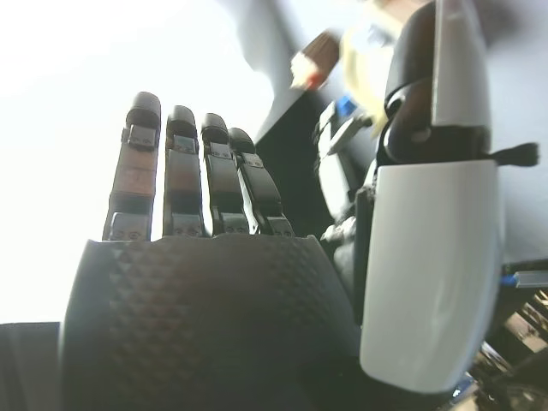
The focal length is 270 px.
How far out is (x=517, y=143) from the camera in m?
0.29
